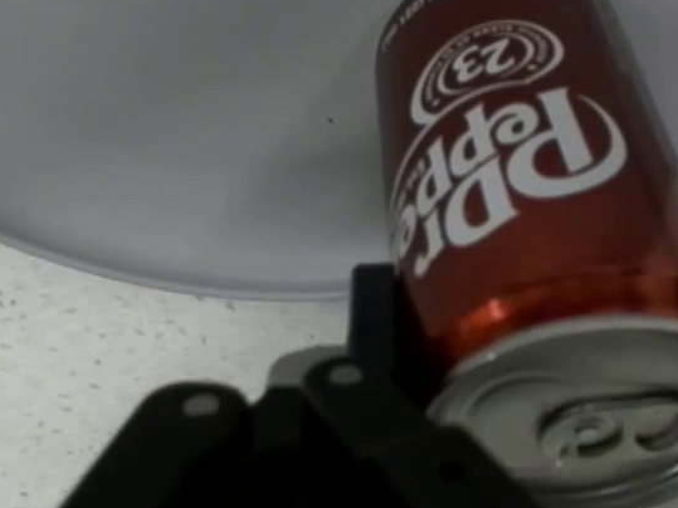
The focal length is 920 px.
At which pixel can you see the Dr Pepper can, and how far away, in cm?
[520,151], 14.8 cm

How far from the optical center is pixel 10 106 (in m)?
0.22

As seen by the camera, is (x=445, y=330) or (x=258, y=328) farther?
(x=258, y=328)

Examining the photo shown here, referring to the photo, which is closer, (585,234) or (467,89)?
(585,234)

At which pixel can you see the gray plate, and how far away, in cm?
[105, 98], 22.3 cm

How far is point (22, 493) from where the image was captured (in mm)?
353

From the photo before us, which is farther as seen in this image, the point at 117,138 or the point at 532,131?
the point at 117,138

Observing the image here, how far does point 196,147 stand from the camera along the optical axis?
0.23 m

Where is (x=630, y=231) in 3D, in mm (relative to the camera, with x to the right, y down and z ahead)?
(43, -3, 134)

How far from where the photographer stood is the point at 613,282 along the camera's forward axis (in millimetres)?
128

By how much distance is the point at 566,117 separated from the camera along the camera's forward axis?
0.15m

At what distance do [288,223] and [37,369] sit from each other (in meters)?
0.11

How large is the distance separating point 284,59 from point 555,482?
0.381 feet

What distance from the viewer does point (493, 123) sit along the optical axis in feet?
0.51

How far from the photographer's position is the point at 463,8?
18.1cm

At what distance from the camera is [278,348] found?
0.30 m

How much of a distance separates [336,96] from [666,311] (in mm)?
116

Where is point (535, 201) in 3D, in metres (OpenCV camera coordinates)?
(0.030, -0.008, 0.140)

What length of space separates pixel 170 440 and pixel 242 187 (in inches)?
5.37
